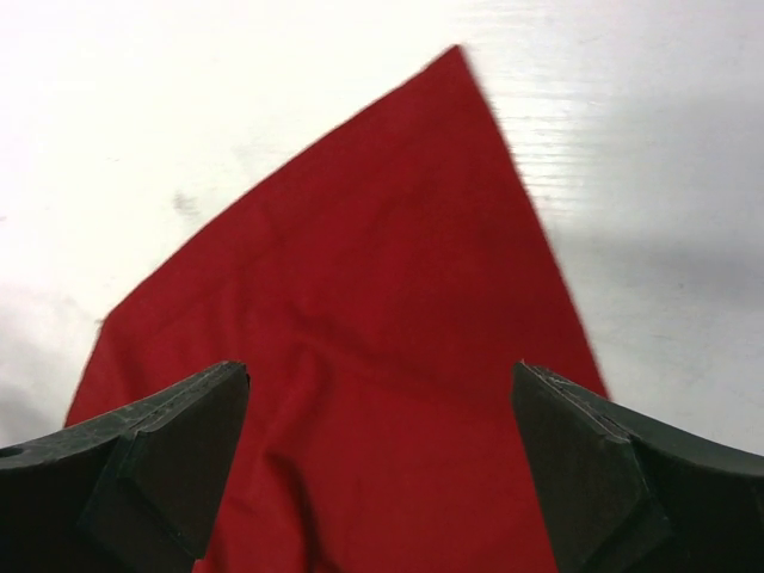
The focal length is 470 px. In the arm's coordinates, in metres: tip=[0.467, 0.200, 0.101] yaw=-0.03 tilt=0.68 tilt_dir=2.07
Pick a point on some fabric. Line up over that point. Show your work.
Fabric: at (380, 281)
Spot straight below the gripper: (442, 274)
Gap right in the image ≈ -0.033 m
Gap up in the image ≈ -0.008 m
Image right, in the arm's axes = (cos(yaw), sin(yaw)) = (cos(-0.03), sin(-0.03)) = (1.000, -0.030)
Image up, in the arm's axes = (-sin(yaw), cos(yaw)) = (0.030, 1.000)
Move = gap right × image right + gap up × image up = -0.033 × (1.000, -0.030) + (-0.008) × (0.030, 1.000) = (-0.033, -0.007) m
Target = tip + move = (0.467, 0.200) + (-0.033, -0.007) = (0.434, 0.193) m
Distance to move = √((-0.033)² + (-0.007)²) = 0.034 m
Lined up before moving (within 0.02 m)? 0.034 ≥ 0.02, so no
